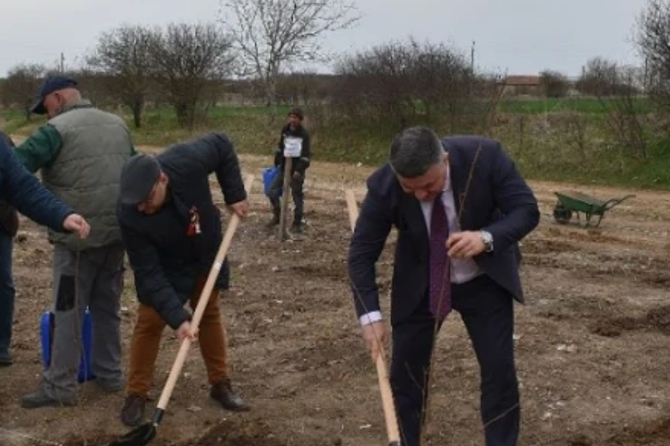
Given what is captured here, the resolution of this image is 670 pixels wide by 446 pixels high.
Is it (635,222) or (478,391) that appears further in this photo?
(635,222)

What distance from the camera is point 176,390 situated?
209 inches

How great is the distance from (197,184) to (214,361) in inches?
40.5

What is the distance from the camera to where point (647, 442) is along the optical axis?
4.69 m

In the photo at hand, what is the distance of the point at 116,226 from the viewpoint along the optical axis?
4928 mm

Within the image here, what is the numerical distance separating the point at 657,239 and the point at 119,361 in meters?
8.10

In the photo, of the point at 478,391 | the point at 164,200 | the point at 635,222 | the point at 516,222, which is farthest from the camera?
the point at 635,222

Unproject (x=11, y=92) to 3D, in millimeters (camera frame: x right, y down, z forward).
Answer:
(-13019, -5254, 35749)

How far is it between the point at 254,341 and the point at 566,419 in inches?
90.8

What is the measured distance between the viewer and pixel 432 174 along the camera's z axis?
3.50 meters

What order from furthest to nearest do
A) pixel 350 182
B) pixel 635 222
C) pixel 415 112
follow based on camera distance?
pixel 415 112
pixel 350 182
pixel 635 222

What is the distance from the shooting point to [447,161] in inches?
146

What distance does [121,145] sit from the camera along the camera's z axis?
5.04 metres

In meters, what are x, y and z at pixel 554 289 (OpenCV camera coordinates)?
(1.88, 0.57, 8.14)

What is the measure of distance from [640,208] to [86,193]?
11.6 m

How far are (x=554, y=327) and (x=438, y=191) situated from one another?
11.3ft

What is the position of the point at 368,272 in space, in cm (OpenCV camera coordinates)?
(14, 21, 388)

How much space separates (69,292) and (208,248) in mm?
851

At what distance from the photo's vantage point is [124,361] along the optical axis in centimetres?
596

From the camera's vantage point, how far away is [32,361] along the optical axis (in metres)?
5.88

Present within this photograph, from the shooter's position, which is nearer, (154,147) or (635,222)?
(635,222)

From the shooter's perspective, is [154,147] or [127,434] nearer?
[127,434]

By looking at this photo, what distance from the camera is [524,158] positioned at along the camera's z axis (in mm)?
19836
